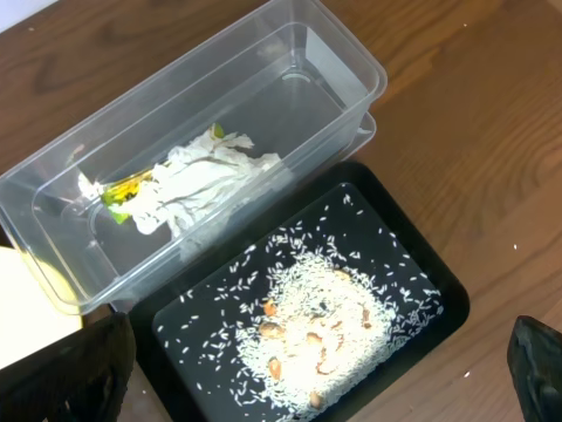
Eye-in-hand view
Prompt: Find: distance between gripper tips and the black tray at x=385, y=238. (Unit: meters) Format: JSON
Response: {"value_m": 0.311}

